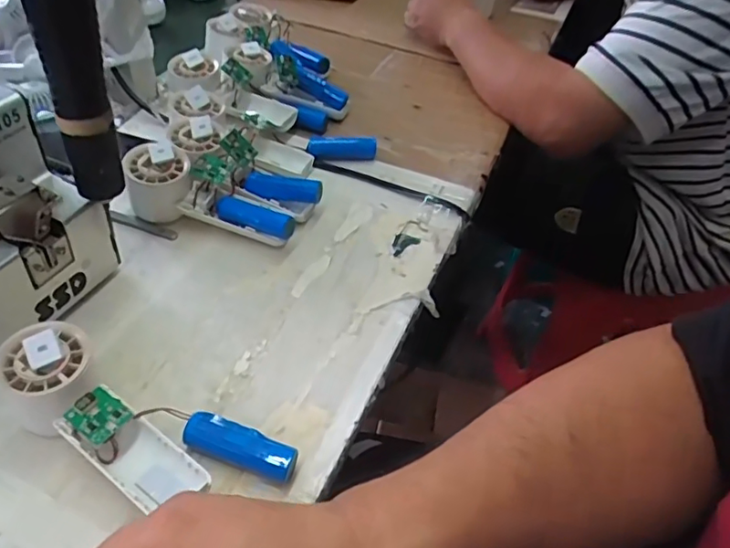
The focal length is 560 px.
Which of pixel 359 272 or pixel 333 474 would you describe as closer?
pixel 333 474

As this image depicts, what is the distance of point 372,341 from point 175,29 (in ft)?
2.390

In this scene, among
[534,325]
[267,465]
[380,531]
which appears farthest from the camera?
[534,325]

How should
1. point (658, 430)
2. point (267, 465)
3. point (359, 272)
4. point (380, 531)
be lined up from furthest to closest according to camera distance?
point (359, 272) → point (267, 465) → point (658, 430) → point (380, 531)

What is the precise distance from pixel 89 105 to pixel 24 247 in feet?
0.356

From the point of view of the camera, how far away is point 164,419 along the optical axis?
35.7 cm

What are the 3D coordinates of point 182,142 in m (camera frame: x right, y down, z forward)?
(-0.172, -0.123, 0.517)

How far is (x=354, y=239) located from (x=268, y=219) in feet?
0.274

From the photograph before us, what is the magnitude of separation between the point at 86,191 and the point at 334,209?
0.794ft

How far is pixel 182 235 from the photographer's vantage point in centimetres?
50.1

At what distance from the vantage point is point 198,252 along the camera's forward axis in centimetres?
48.7

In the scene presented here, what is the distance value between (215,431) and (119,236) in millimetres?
236

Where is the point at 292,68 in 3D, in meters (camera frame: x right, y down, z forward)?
(-0.084, -0.237, 0.644)

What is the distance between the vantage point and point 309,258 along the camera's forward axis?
496 mm

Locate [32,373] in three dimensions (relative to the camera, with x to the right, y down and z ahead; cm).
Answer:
(-20.2, 6.0, 32.6)

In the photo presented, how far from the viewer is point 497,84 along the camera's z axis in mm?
700

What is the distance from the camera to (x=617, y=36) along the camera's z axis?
1.982 ft

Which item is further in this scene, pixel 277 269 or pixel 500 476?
pixel 277 269

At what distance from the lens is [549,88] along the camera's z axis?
0.645 meters

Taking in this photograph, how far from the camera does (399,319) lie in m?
0.453

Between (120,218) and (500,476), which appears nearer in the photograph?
(500,476)

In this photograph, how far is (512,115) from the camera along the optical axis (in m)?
0.677

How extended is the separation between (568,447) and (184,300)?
11.85 inches
